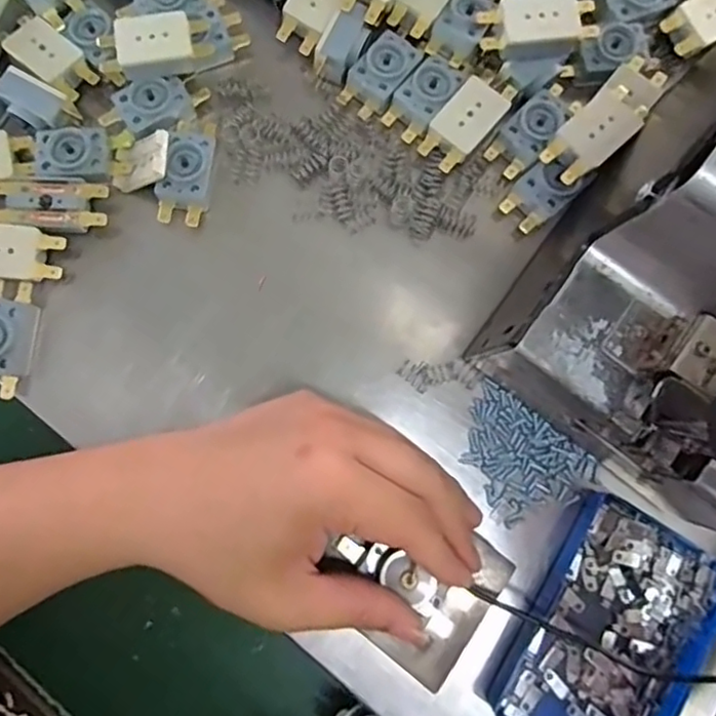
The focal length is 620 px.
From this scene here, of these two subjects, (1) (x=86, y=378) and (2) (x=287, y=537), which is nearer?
(2) (x=287, y=537)

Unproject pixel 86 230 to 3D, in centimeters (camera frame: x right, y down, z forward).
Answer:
(-14.4, -6.8, 30.7)

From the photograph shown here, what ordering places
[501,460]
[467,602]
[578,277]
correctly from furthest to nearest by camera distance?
1. [501,460]
2. [467,602]
3. [578,277]

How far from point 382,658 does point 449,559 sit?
0.079 m

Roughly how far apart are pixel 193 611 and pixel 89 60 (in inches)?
11.64

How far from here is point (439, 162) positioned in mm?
327

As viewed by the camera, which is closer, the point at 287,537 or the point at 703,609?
the point at 287,537

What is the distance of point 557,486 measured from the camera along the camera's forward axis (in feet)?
1.071

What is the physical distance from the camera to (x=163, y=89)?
0.307 meters

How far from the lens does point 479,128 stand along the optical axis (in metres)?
0.320

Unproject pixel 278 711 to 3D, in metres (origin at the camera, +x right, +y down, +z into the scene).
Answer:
(-0.042, 0.173, 0.331)

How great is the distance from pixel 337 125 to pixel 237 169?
0.203 ft

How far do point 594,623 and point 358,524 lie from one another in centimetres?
14.7

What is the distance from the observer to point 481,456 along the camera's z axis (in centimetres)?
32.4

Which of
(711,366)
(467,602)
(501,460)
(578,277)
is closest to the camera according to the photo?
(711,366)

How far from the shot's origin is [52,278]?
304 mm

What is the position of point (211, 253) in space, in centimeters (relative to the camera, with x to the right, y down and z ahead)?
(-7.9, -5.7, 32.0)

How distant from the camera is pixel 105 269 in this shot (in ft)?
1.057

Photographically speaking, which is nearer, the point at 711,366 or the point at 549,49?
the point at 711,366

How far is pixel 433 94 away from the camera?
32.0 centimetres

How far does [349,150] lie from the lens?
322mm

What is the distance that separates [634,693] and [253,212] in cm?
29.3

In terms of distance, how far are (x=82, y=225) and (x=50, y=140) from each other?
0.047 metres
